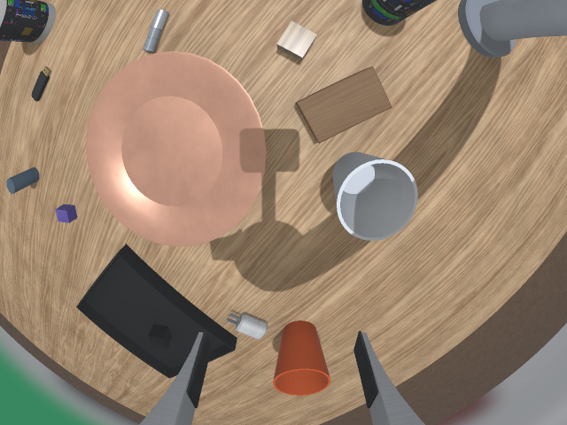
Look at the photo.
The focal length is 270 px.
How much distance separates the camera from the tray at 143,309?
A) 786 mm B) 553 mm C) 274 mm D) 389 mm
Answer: D)
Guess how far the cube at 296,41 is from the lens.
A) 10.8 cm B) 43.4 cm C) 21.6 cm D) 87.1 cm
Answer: C)
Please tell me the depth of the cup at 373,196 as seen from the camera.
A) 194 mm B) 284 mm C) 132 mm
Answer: B)
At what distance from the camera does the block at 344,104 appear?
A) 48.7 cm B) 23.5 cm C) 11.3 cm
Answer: B)
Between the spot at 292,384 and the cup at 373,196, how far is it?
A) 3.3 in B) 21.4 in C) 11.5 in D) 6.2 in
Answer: C)
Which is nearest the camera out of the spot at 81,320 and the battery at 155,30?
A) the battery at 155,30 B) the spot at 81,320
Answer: A)
